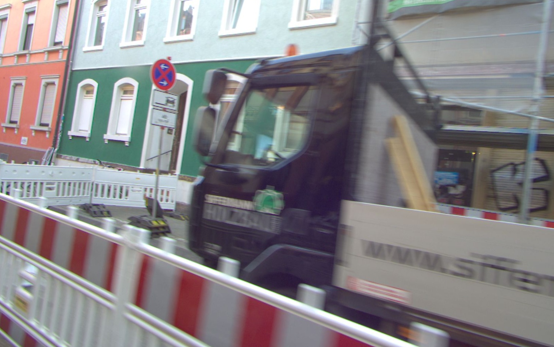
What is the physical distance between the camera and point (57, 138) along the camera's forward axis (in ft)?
47.8

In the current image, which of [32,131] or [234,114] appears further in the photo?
[32,131]

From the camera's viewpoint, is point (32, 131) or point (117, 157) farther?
point (32, 131)

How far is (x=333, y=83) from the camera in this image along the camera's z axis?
259cm

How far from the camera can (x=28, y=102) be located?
16218 millimetres

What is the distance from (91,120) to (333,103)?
1311 centimetres

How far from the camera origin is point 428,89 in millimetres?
3561

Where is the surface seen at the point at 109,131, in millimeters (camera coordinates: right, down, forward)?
(-5801, -1416, 12759)

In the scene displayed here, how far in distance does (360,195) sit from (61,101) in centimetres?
1548

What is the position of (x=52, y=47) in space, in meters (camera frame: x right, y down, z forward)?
(-9.60, -5.20, 15.77)

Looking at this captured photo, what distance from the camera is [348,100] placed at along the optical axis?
8.21 ft

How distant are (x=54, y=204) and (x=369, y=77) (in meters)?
8.86

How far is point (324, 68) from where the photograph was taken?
264 centimetres

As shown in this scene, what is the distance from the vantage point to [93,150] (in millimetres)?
13179

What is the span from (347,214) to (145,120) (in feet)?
35.5

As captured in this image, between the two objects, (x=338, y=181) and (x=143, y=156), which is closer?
(x=338, y=181)

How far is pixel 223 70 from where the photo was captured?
2901 millimetres

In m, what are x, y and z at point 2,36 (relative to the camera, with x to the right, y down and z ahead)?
(-13.94, -6.69, 18.82)

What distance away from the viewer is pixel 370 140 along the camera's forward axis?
236cm

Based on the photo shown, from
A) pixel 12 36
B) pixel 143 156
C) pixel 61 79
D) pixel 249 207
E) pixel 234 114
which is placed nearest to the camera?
pixel 249 207

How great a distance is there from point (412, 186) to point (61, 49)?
16.5 meters

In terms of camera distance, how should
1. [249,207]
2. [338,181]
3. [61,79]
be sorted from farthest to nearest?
1. [61,79]
2. [249,207]
3. [338,181]

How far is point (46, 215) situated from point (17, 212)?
60 centimetres
